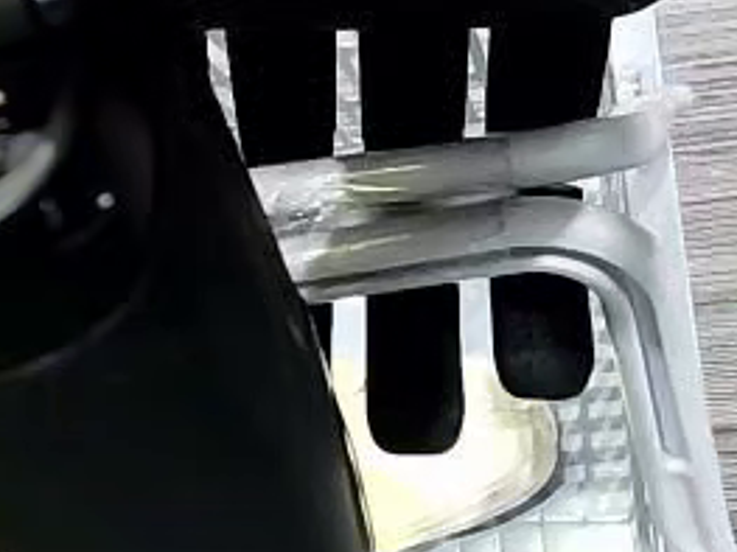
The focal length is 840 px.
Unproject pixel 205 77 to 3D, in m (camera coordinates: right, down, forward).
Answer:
(-0.013, -0.016, 0.069)

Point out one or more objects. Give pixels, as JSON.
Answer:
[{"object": "handle", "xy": [494, 214]}]

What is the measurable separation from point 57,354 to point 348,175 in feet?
0.167

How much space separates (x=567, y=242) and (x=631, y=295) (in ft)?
0.039

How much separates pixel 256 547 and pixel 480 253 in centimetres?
4.3

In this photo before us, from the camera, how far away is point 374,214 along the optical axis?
99 millimetres

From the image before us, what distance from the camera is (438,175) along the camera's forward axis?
0.098 m

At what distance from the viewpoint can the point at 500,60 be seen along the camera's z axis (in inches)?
4.47

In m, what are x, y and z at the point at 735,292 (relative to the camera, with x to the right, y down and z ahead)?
(0.286, 0.013, 0.667)

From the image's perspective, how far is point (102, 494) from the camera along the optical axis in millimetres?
68

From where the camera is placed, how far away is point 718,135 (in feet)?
2.405

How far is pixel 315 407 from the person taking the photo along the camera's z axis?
0.078 metres

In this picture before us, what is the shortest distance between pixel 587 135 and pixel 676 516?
82mm

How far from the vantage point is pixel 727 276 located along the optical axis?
0.674 m

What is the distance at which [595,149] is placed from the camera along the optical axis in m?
0.103
